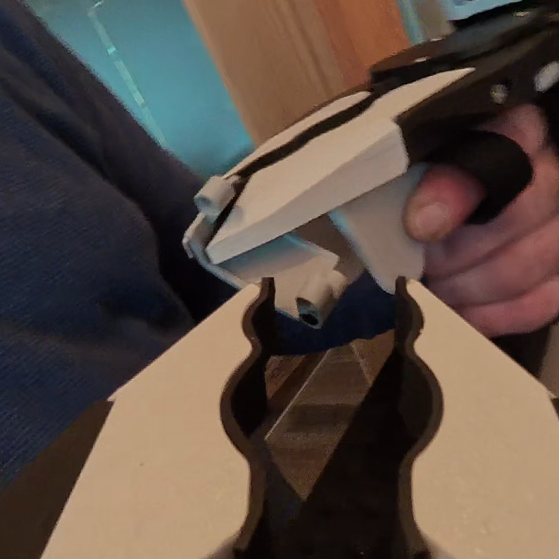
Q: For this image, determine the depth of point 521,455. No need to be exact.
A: 77 millimetres
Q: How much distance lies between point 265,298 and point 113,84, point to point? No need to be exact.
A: 2883 millimetres
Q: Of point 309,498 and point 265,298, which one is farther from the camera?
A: point 309,498
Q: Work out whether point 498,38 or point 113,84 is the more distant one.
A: point 113,84
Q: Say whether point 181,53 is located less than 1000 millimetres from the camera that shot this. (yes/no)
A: no
